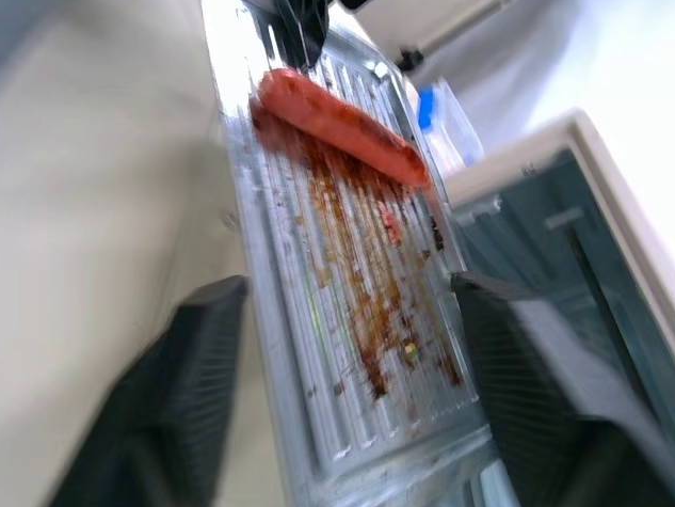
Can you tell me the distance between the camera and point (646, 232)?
0.687ft

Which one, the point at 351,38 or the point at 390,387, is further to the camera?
the point at 351,38

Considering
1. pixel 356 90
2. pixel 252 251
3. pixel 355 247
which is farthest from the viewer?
pixel 356 90

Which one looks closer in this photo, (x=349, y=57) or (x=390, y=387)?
(x=390, y=387)

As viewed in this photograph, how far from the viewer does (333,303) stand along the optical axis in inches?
5.52

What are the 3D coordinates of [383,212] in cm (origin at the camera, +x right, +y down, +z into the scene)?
(2.1, -1.9, 19.7)

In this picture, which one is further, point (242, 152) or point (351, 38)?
point (351, 38)

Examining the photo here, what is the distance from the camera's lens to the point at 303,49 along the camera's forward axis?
0.197 m

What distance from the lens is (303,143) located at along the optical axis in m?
0.172

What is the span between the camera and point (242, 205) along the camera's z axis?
0.422ft

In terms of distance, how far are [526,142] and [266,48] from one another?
0.632ft

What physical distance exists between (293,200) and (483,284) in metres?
0.082

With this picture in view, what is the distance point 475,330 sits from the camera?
8.9cm

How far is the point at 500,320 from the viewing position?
75 millimetres

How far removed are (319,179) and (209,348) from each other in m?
0.110

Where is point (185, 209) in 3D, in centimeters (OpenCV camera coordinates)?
(-7.8, -2.2, 21.4)

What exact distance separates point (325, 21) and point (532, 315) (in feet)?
0.600

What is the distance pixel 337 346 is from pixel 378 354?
0.022 metres

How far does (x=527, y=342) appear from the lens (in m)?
0.067

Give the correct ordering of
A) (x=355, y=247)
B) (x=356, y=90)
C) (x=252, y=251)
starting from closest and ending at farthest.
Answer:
(x=252, y=251) < (x=355, y=247) < (x=356, y=90)

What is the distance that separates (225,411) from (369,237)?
0.371 feet

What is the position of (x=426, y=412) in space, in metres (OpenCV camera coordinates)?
(0.032, 0.058, 0.153)

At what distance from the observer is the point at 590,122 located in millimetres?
252
